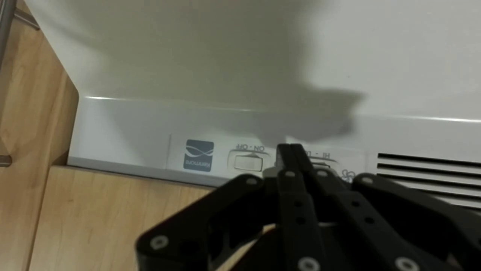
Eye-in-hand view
Input: Measure the width of the Kenmore badge from the image.
Output: 23 millimeters
Input: I'm wondering how far the control strip at (221, 160) is from the ON-OFF switch at (248, 162).
Output: 21 millimeters
